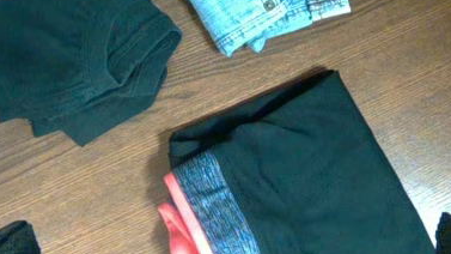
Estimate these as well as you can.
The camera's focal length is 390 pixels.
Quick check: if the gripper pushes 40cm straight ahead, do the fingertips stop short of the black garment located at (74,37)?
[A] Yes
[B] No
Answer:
B
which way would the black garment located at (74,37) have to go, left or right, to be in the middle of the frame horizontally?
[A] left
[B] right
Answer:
B
